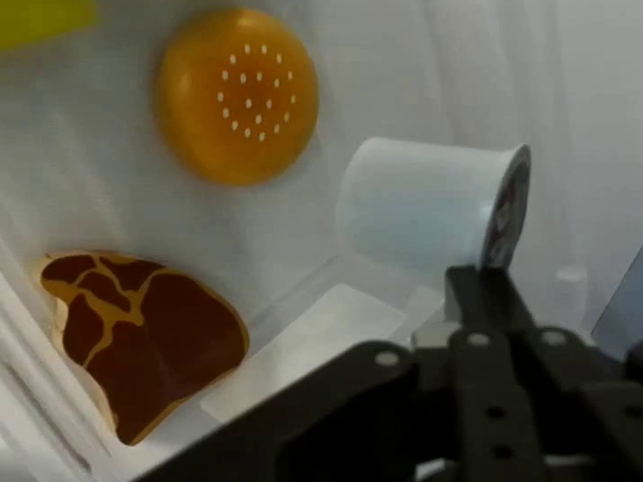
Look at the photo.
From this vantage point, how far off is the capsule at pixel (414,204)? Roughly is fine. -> 18 centimetres
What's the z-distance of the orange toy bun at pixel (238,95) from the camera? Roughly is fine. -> 25 centimetres
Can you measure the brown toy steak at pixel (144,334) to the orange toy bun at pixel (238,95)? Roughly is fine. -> 10 centimetres
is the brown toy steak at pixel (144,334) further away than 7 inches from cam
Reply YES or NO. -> YES
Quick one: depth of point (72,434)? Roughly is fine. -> 26 centimetres
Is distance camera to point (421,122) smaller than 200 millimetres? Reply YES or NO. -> NO
